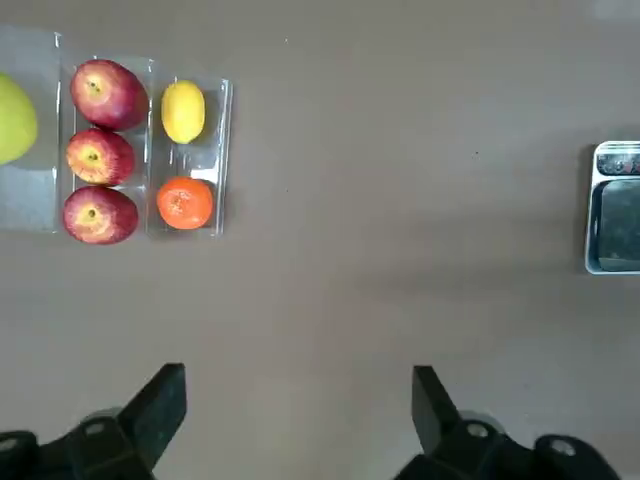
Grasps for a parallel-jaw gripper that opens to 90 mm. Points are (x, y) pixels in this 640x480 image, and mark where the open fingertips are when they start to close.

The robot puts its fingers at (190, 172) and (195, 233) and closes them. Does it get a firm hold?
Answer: Yes

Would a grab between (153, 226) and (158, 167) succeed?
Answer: No

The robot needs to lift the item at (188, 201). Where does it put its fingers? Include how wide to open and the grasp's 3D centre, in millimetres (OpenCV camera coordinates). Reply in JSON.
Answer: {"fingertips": [[182, 171], [190, 234]], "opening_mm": 90, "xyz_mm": [-194, -61, 557]}

